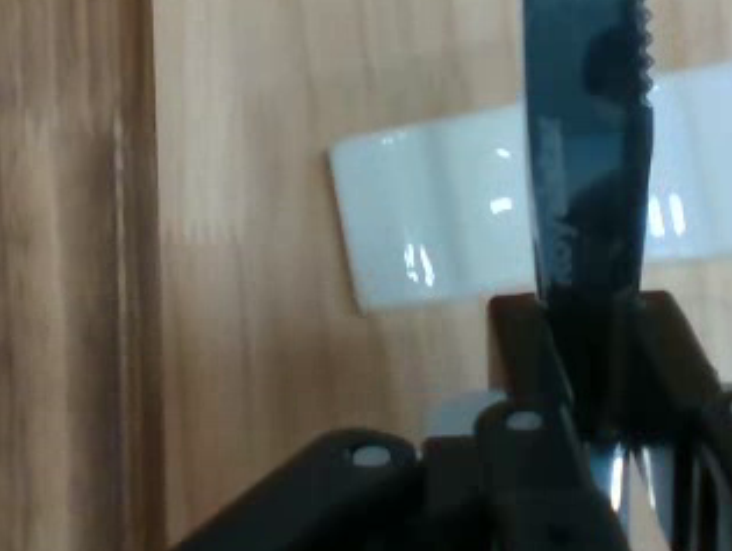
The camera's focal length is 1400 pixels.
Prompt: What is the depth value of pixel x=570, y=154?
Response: approx. 183 mm

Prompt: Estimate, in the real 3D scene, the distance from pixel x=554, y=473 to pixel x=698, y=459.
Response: approx. 24 mm

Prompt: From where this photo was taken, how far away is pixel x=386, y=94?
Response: approx. 354 mm

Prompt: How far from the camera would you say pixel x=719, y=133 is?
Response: approx. 313 mm

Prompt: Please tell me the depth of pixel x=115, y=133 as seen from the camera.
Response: approx. 256 mm

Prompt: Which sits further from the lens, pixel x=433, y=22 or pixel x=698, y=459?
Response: pixel x=433, y=22

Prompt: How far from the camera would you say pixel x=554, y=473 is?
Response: approx. 138 mm

